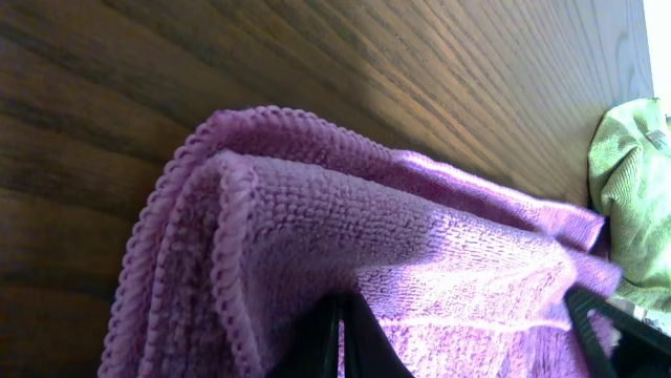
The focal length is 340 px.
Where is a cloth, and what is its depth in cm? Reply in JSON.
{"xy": [630, 150], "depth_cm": 28.3}
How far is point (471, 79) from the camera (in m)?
0.140
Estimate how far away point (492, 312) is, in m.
0.164
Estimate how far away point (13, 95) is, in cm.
5.0
